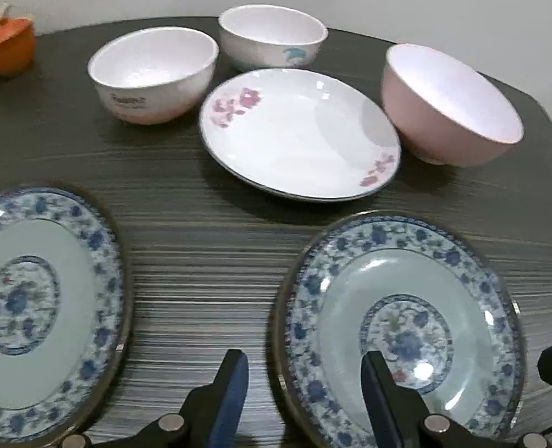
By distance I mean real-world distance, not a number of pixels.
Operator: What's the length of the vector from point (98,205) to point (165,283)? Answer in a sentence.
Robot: The actual distance between point (98,205) and point (165,283) is close to 3 inches.
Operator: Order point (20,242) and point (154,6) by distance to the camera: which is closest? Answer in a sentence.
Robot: Point (20,242) and point (154,6) differ in depth, and the closer of them is point (20,242).
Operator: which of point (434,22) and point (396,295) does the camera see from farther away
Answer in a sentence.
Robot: Of the two, point (434,22) and point (396,295), the farther is point (434,22).
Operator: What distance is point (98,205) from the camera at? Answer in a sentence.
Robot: The distance from the camera to point (98,205) comes out to 8 inches.
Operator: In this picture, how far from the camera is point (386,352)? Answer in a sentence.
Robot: Point (386,352) lies at roughly 8 inches from the camera.
